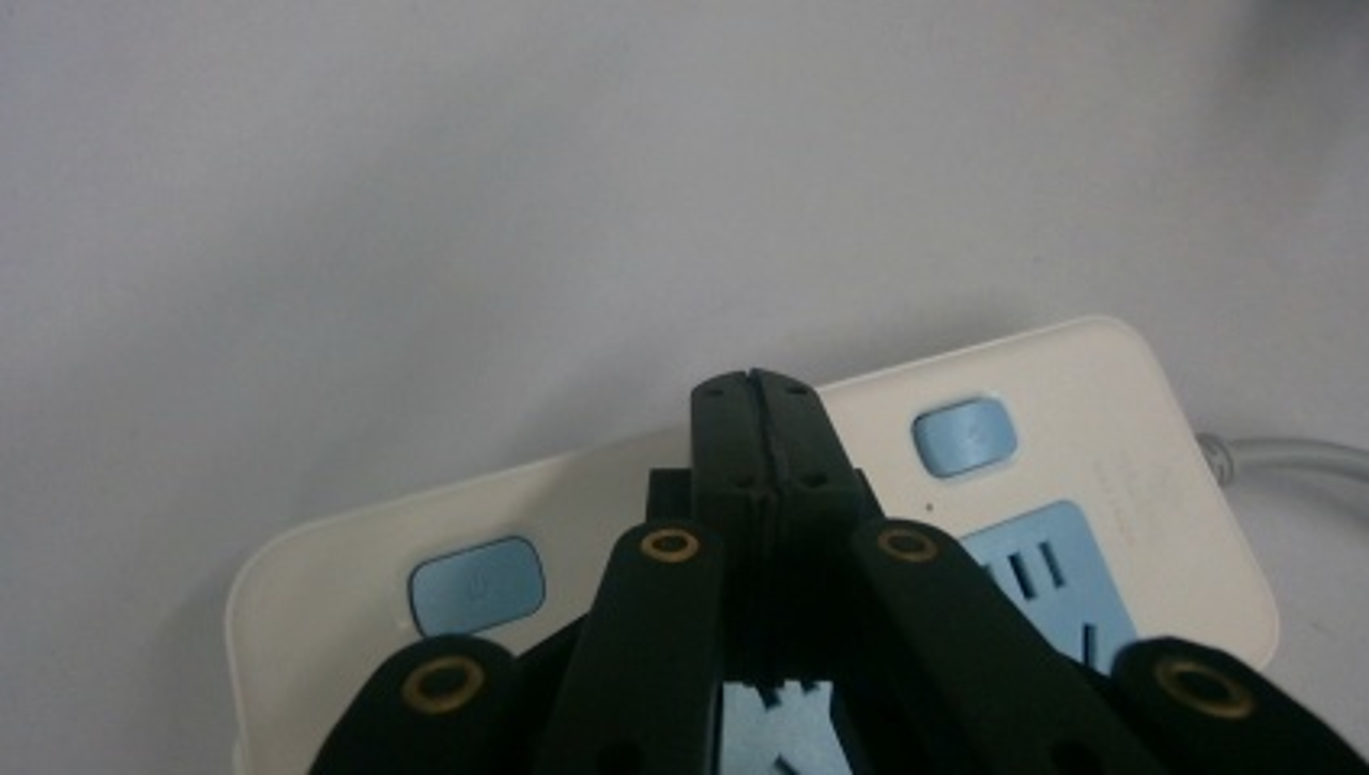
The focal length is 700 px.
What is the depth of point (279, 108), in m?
0.15
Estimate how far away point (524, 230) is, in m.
0.15
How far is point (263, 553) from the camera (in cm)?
9.8
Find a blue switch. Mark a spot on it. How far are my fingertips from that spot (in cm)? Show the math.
Where the fingertips would meet: pixel (744, 434), depth ≈ 11.4 cm
Blue switch: pixel (963, 434), depth ≈ 12.5 cm
Ahead = object depth - fingertip depth = 12.5 - 11.4 = 1.1 cm
Right of the fingertips ≈ 4.0 cm
Down from the fingertips ≈ 0.1 cm
Distance = sqrt(ahead^2 + right^2 + down^2) = sqrt(1.1^2 + 4.0^2 + 0.1^2) = 4.1 cm
